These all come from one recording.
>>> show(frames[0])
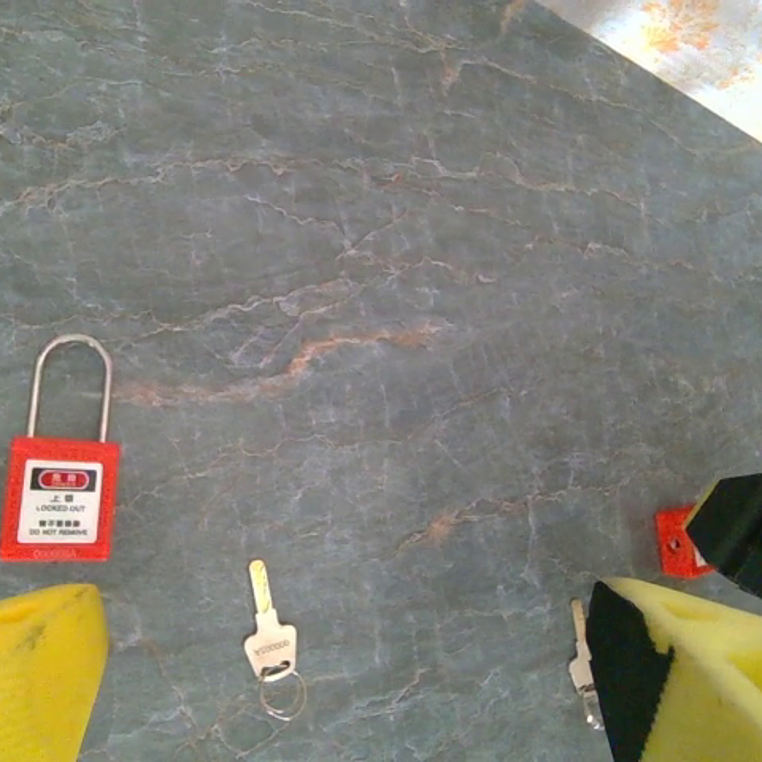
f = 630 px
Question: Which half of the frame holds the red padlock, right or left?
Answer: left

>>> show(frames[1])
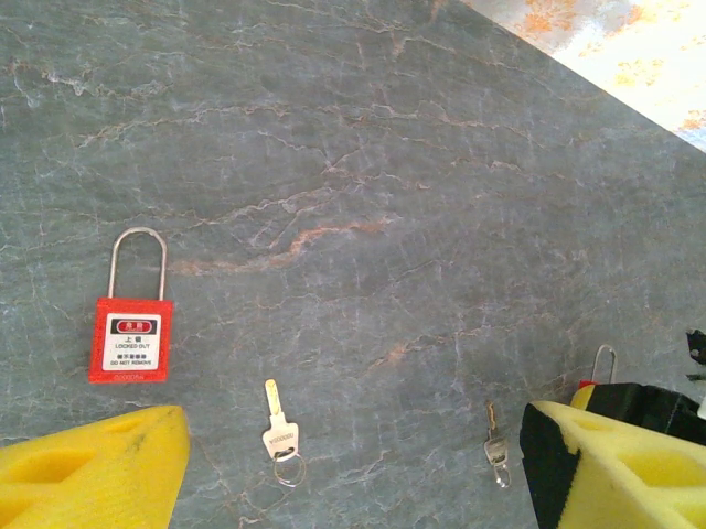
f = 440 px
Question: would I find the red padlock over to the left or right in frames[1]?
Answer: left

